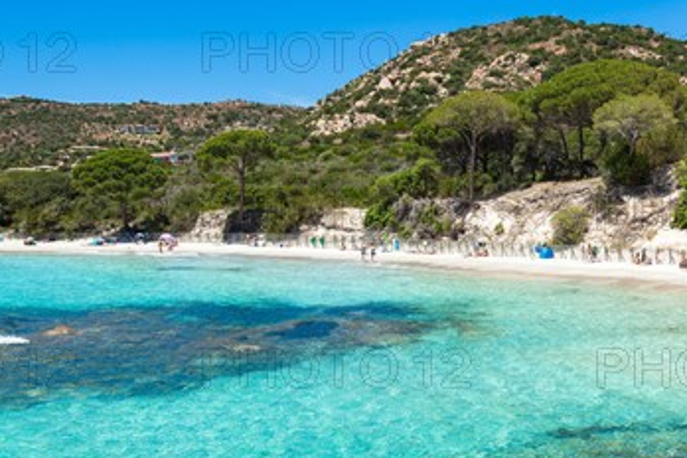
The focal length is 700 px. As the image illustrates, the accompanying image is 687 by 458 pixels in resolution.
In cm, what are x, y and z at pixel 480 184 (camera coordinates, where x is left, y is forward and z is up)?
(-993, 4991, 319)

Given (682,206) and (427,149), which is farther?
(427,149)

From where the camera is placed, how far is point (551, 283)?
30.5m

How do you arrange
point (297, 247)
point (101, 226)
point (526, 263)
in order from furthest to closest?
point (101, 226), point (297, 247), point (526, 263)

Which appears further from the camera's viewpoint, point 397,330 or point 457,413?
point 397,330

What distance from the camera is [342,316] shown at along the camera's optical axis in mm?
23834

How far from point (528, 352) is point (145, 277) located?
25099 millimetres

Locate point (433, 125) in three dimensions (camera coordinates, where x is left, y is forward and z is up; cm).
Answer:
(-667, 5138, 759)

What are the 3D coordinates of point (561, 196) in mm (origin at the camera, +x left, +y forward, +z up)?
(-14114, 44300, 2104)

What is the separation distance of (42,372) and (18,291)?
1771 cm

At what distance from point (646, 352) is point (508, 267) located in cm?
1962

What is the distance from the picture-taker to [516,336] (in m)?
19.3

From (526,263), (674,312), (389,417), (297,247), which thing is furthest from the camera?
(297,247)

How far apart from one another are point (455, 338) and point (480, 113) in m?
31.6

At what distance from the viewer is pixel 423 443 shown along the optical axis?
10.9 meters

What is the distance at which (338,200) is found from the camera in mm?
57787

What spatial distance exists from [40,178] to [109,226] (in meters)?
12.4

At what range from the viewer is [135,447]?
11.0 metres

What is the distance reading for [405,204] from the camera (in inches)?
2032

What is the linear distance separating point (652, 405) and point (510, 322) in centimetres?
922

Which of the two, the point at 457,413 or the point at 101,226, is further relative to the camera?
the point at 101,226

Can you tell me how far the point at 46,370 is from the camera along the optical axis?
16.3 m

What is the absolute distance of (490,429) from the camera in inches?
451
